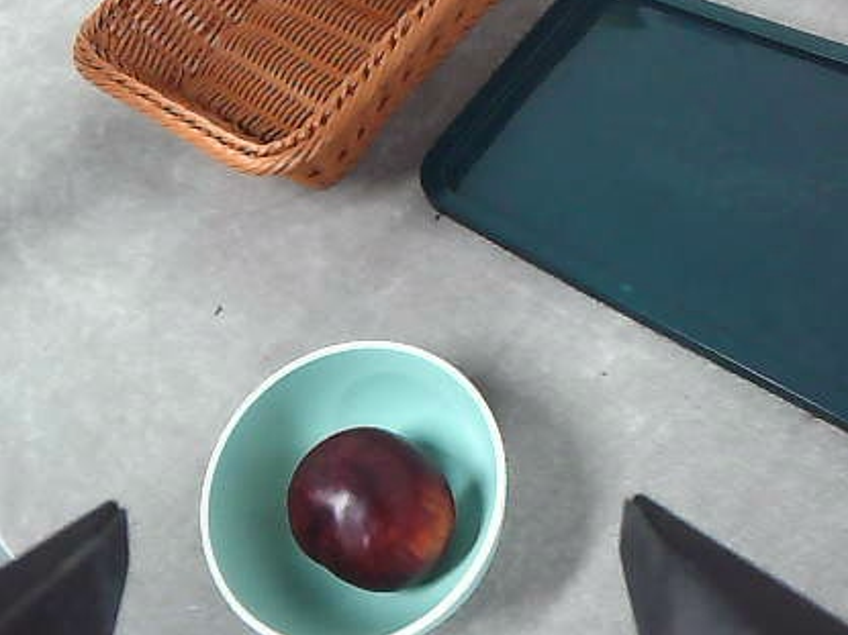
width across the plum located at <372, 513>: 6.2 cm
